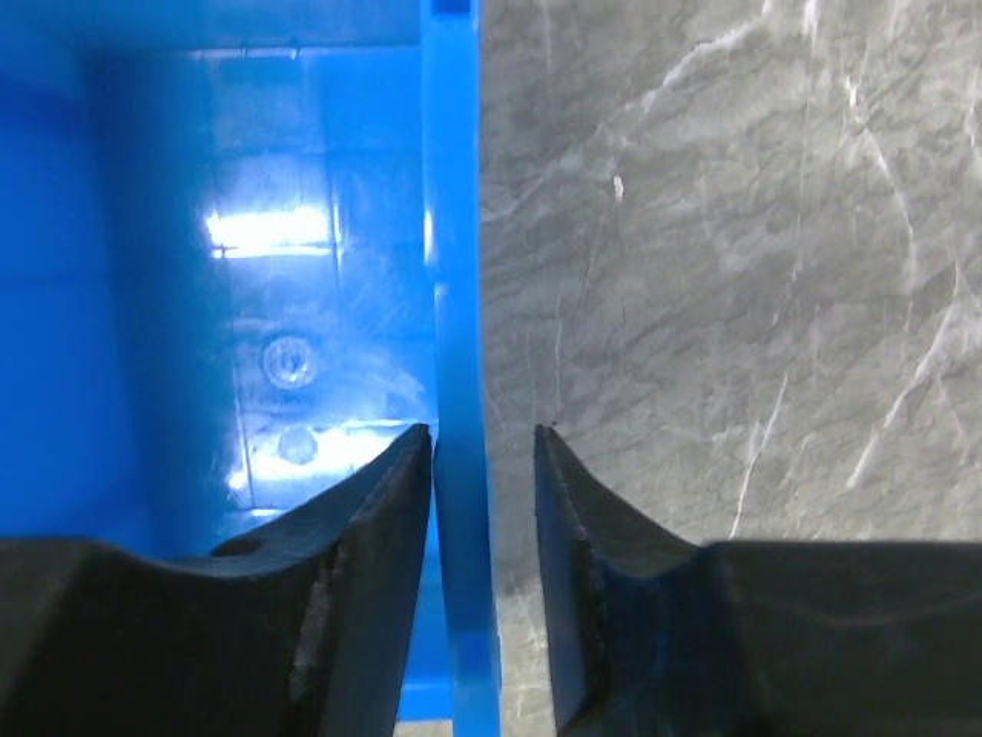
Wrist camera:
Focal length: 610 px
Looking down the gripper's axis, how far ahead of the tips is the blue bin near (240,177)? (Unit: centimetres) 10.4 centimetres ahead.
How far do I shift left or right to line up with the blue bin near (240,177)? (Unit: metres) Estimate: 0.088 metres left.
